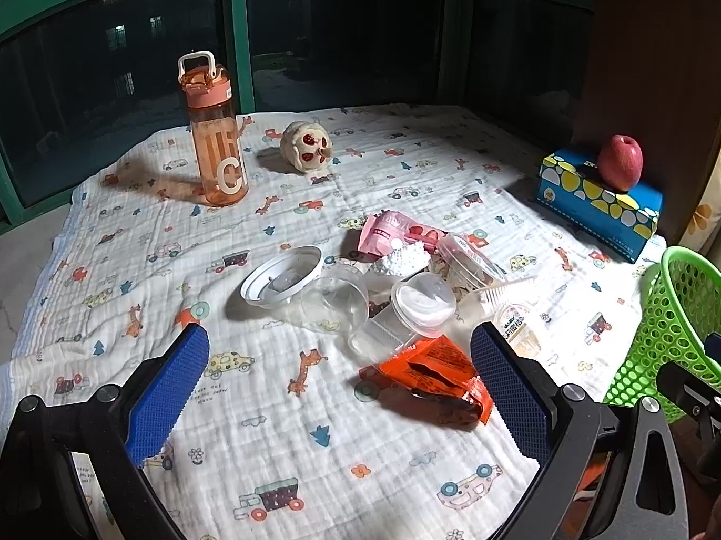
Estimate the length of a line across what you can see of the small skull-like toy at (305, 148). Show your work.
Physical span ≈ 9.2 cm
Endpoints: (305, 121), (305, 174)
Span in pixels = 174 − 121 = 53 px
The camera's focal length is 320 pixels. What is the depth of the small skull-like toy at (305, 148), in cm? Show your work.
Distance from the camera = focal length × physical span / span in pixels = 320 × 9.2 / 53 = 55.5 cm
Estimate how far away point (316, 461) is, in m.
0.206
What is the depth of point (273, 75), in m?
0.646
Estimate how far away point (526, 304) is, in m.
0.268
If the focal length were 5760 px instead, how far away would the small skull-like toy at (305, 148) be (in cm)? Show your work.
Distance from the camera = focal length × physical span / span in pixels = 5760 × 9.2 / 53 = 999.8 cm
